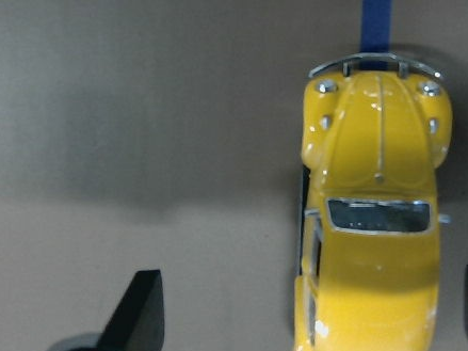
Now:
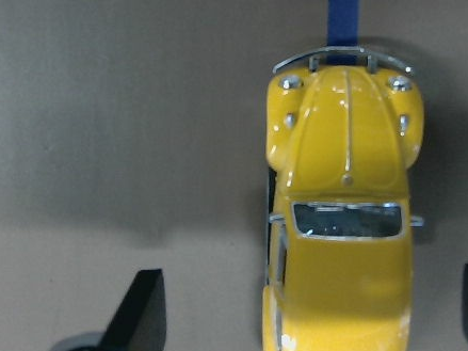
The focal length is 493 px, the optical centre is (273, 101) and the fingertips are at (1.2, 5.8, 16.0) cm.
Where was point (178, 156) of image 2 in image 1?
[217, 150]
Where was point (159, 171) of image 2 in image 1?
[198, 163]
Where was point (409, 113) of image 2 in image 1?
[438, 117]
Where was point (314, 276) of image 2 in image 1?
[348, 266]
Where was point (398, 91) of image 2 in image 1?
[427, 95]
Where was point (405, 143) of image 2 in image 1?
[434, 145]
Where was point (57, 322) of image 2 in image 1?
[100, 303]
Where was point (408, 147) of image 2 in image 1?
[437, 149]
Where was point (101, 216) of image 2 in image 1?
[141, 199]
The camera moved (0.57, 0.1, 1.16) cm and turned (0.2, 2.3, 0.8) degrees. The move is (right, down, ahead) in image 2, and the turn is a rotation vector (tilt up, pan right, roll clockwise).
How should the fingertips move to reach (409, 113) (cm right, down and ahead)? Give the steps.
Same point in image 1: (438, 117)
Lens distortion: small
With the camera's turn undone = (438, 117) rotated by (-0.2, -2.3, -0.8) degrees = (417, 116)
Shift in x = 417 - 409 = 8 px, too small to triangulate
Depth by eye: about 14.4 cm
Right of the camera = (x - centre x) * depth / focal length = (409 - 273) * 14.4 / 493 = 4.0 cm
Down from the camera = (y - centre y) * depth / focal length = (113 - 101) * 14.4 / 493 = 0.4 cm
Offset = (right, down, depth) - fingertips = (4.0, 0.4, 14.4) - (1.2, 5.8, 16.0) = (2.8, -5.4, -1.6) cm
Would the fingertips close on that exact spot? no
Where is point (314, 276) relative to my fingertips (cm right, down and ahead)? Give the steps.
Same point in image 1: (348, 266)
Lens distortion: small
With the camera's turn undone = (348, 266) rotated by (-0.2, -2.3, -0.8) degrees = (330, 266)
Shift in x = 330 - 314 = 16 px
Pixels from centre = 330 - 273 = 57 px
Depth = (focal length * move right - pixels from centre * move ahead) / shift = (493 * 0.57 - 57 * 1.16) / 16 = (281.01 - 66.12) / 16 = 214.89 / 16 = 13.4 cm
Right of the camera = (x - centre x) * depth / focal length = (314 - 273) * 13.4 / 493 = 1.1 cm
Down from the camera = (y - centre y) * depth / focal length = (276 - 101) * 13.4 / 493 = 4.8 cm
Offset = (right, down, depth) - fingertips = (1.1, 4.8, 13.4) - (1.2, 5.8, 16.0) = (-0.1, -1.0, -2.6) cm
Would the fingertips close on that exact spot? maybe
